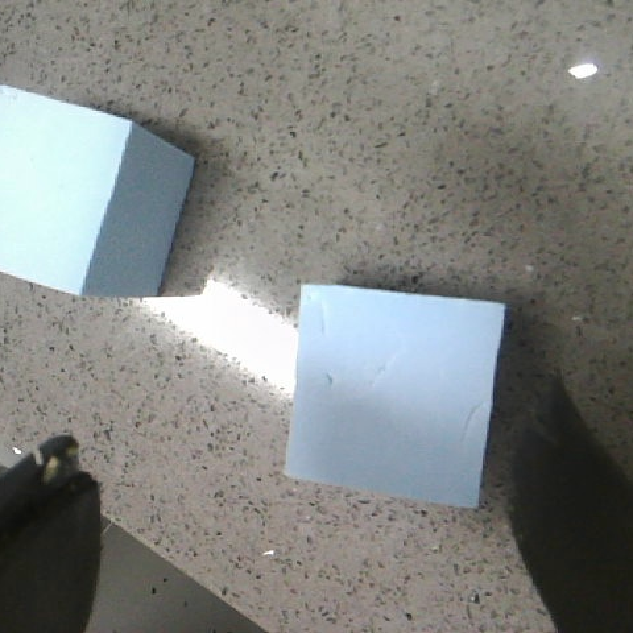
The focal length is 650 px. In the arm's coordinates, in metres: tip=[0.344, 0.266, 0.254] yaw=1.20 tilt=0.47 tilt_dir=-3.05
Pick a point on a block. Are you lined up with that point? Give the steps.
Block: at (62, 197)
Spot straight below the gripper: (357, 422)
Offset right in the picture: about -0.093 m
Offset up in the picture: about 0.072 m
Picture right, in the arm's axes = (cos(yaw), sin(yaw)) = (cos(1.20), sin(1.20)) = (0.362, 0.932)
Picture up, in the arm's axes = (-sin(yaw), cos(yaw)) = (-0.932, 0.362)
Move = offset right * picture right + offset up * picture up = -0.093 * (0.362, 0.932) + 0.072 * (-0.932, 0.362) = (-0.101, -0.061) m
Target = tip + move = (0.344, 0.266) + (-0.101, -0.061) = (0.243, 0.205) m
Length of the move = sqrt((-0.101)^2 + (-0.061)^2) = 0.118 m
Lined up (within 0.02 m)? 0.118 >= 0.02, so no
